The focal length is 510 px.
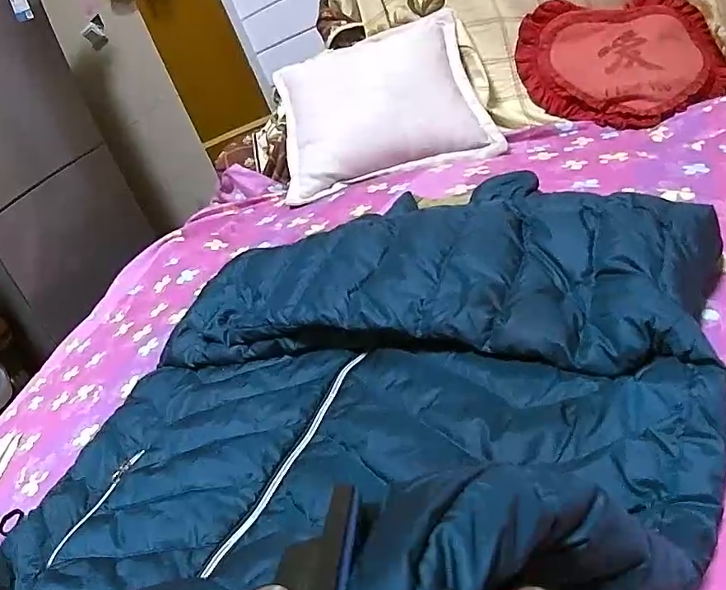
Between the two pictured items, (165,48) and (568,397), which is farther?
(165,48)

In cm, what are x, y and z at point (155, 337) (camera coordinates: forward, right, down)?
(69.6, -30.4, 5.5)

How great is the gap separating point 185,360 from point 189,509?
0.22 m

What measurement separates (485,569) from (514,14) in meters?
1.16

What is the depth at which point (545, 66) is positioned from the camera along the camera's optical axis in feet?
3.14

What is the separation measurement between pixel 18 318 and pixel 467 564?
1.67m

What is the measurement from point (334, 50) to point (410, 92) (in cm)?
26.7

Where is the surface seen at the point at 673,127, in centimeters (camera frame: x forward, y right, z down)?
(74.0, 53.8, -32.0)

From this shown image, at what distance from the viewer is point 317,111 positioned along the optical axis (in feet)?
3.28

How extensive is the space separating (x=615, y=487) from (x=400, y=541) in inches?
7.05

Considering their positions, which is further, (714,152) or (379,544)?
(714,152)

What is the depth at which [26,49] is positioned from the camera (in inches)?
49.74

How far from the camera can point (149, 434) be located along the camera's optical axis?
43.6cm

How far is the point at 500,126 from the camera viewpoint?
3.313 feet

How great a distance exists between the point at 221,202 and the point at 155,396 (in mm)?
794

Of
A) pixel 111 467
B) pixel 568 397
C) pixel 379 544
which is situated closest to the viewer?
pixel 379 544

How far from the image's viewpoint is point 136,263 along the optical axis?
97.7cm

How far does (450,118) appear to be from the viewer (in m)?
0.90

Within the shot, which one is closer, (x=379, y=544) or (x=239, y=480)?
(x=379, y=544)

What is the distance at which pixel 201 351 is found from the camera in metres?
0.51

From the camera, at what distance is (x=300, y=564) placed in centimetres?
8.5

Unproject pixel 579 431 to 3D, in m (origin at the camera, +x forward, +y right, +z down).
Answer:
(0.258, 0.122, 0.074)

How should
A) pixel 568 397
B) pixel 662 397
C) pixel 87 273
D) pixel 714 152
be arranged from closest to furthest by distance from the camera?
pixel 662 397, pixel 568 397, pixel 714 152, pixel 87 273
